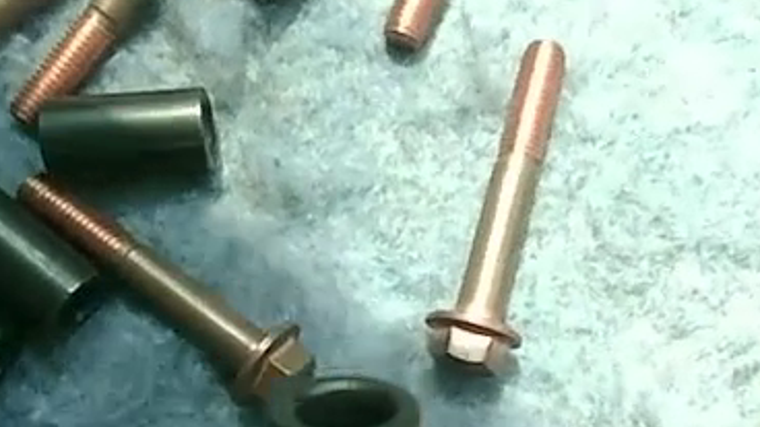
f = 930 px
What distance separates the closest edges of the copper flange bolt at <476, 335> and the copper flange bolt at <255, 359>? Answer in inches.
About 0.9 in.
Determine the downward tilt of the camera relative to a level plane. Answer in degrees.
About 75 degrees.
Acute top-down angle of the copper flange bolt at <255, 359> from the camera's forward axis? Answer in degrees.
About 46 degrees.
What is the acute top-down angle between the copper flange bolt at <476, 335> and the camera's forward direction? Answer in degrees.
About 22 degrees.
